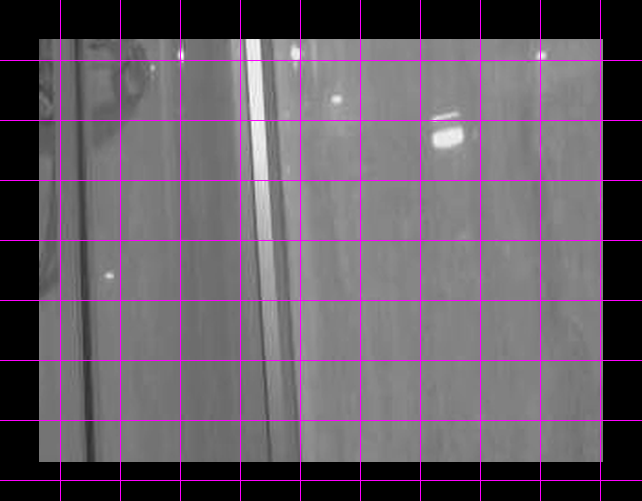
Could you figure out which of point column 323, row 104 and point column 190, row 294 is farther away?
Point column 323, row 104.
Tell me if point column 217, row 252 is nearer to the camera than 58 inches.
Yes.
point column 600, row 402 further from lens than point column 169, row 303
Yes.
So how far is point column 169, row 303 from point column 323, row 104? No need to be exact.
16 inches.
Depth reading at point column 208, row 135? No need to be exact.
30 inches.
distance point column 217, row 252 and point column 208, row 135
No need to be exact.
4 inches.
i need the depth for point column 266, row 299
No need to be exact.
32 inches.
